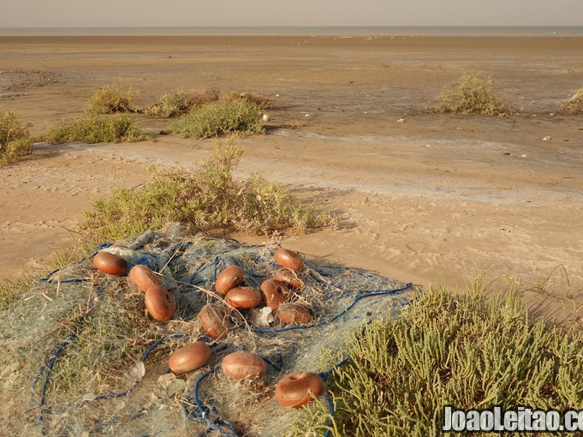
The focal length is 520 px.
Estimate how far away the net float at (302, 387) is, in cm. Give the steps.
Endpoints: (274, 389), (324, 389)
True size ~ 27.1 cm
Size in the image = 324 - 274 = 50 px
Depth = focal length * true size / size in the image = 520 * 27.1 / 50 = 281.8 cm
